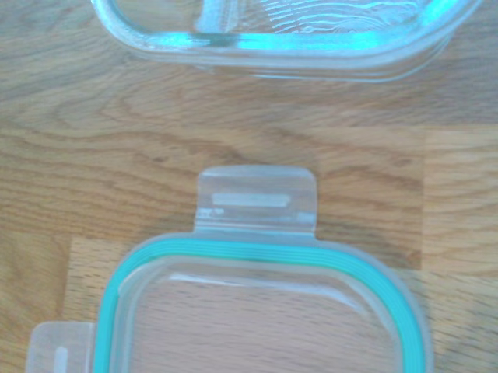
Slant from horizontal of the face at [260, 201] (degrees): 0 degrees
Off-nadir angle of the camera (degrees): 24 degrees
